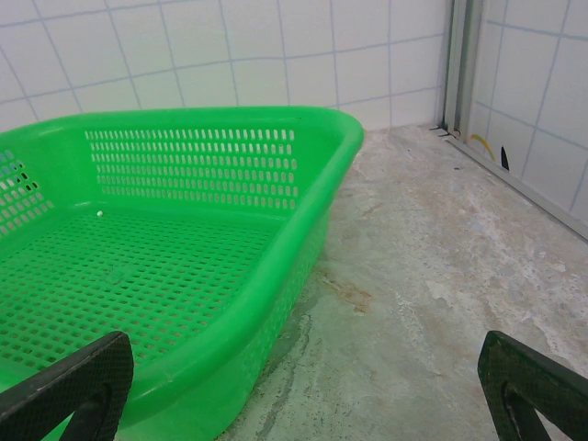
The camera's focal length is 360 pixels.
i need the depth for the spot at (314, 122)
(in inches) 11.0 in
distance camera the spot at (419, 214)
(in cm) 32.0 cm
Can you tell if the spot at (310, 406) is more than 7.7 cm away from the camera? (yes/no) yes
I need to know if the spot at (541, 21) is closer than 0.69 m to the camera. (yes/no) yes
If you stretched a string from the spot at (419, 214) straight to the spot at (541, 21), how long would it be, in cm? 24.6 cm
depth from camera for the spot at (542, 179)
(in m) 0.398 m
